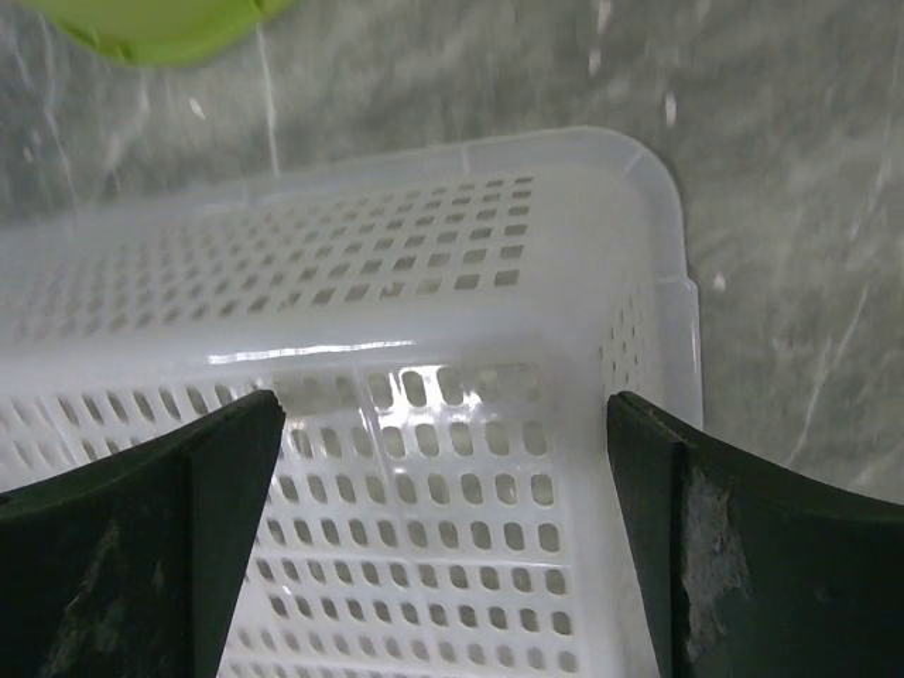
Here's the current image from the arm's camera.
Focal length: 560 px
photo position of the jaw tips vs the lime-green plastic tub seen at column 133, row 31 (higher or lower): lower
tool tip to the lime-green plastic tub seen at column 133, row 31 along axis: 13.8 cm
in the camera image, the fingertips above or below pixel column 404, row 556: above
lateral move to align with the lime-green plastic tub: left: 12.2 cm
